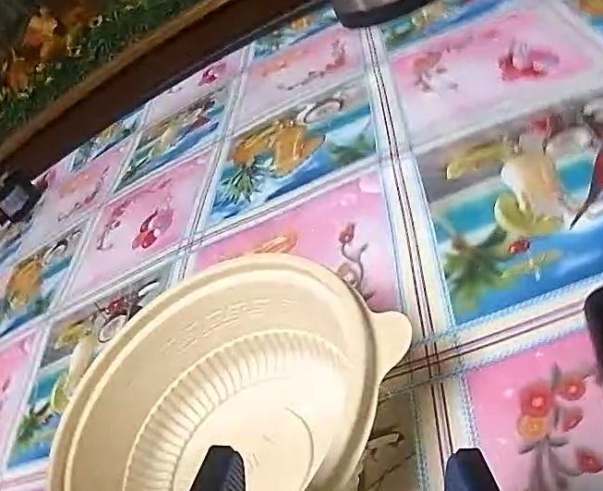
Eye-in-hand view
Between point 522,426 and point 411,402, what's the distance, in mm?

Roughly 45 millimetres in a straight line.

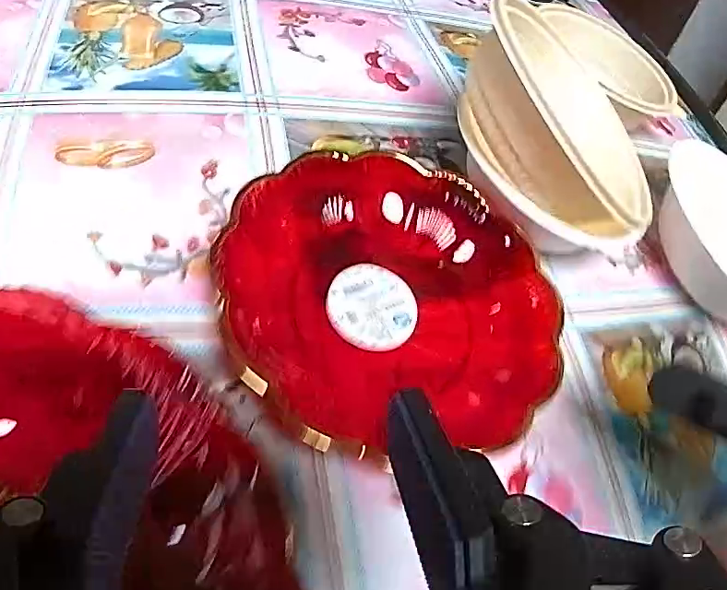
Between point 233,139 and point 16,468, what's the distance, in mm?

Roughly 206 millimetres in a straight line.

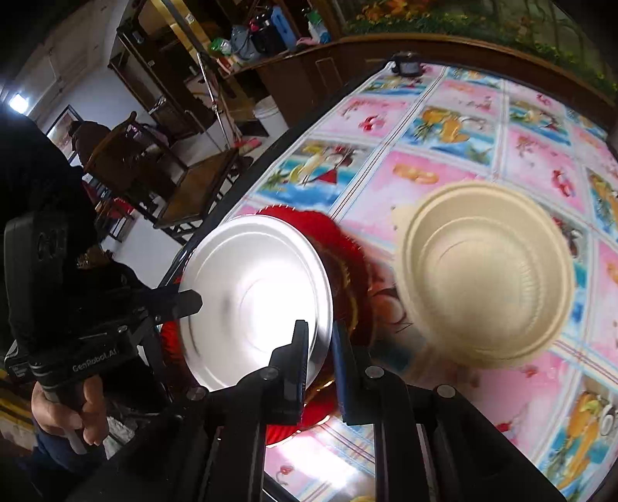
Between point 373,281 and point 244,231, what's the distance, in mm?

Roughly 113 millimetres in a straight line.

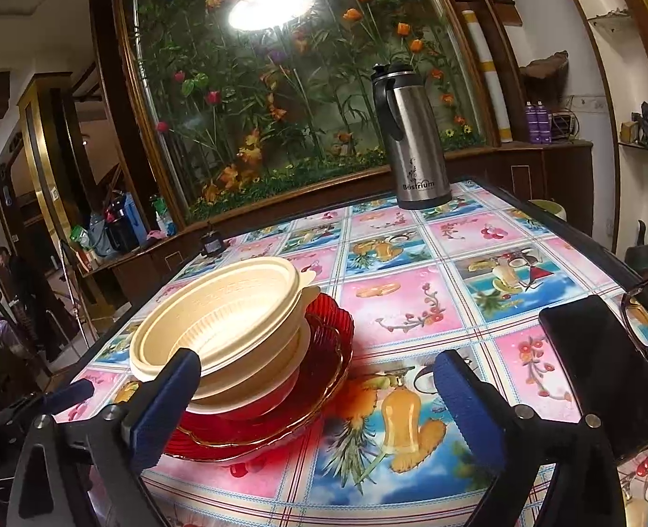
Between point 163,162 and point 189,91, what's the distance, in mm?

Roughly 449 millimetres in a straight line.

